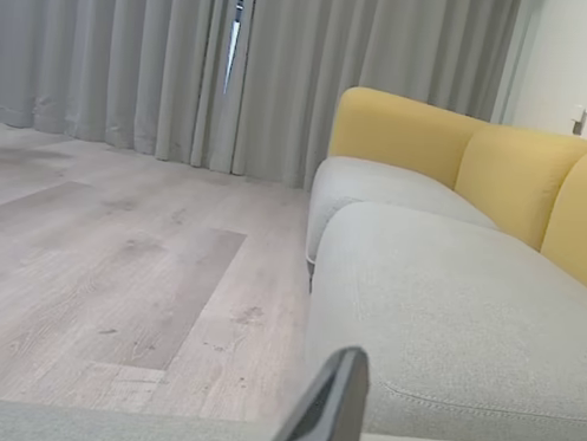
point [223, 196] camera distance = 295 cm.
greater camera distance (point [197, 12], point [566, 20]) = Point [197, 12].
point [279, 134] camera range = 363 cm.
point [93, 125] distance from viewpoint = 367 cm.
point [181, 38] depth value = 355 cm.
depth to point [411, 240] = 111 cm.
